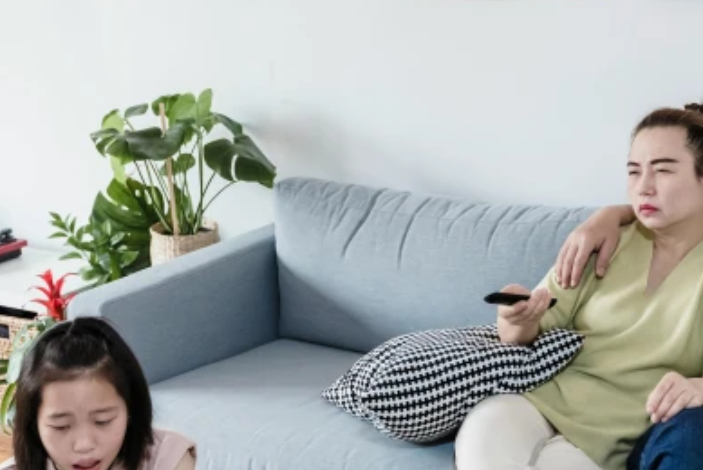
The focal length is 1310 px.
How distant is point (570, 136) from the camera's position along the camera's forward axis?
305 centimetres

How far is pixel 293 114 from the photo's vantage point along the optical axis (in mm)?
3525

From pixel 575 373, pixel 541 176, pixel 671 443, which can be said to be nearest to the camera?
pixel 671 443

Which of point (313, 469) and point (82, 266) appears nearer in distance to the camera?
point (313, 469)

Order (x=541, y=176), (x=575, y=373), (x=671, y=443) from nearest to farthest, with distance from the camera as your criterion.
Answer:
(x=671, y=443), (x=575, y=373), (x=541, y=176)

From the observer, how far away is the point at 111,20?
382 centimetres

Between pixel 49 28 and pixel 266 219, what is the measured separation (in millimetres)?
916

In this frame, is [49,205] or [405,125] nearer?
[405,125]

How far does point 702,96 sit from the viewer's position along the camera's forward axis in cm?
284

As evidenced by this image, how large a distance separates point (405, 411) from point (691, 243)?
0.61 meters

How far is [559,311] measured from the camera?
2467 millimetres

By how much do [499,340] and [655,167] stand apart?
432mm

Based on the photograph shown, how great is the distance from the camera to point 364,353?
307cm

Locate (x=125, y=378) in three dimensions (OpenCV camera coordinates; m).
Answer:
(-0.33, 0.21, 1.93)

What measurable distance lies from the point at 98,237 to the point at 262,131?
1.72 ft

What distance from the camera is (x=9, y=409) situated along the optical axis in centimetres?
328

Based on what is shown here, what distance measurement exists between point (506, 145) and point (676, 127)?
2.90 ft

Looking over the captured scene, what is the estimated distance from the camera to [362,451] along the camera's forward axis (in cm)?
247

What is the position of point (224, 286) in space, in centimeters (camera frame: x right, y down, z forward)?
(-29, 12, 307)

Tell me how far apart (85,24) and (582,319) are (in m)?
2.01

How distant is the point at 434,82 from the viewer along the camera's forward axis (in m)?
3.24

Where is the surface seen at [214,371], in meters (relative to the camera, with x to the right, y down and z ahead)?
(-0.31, 0.31, 2.98)

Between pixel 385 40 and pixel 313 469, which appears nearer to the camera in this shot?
pixel 313 469
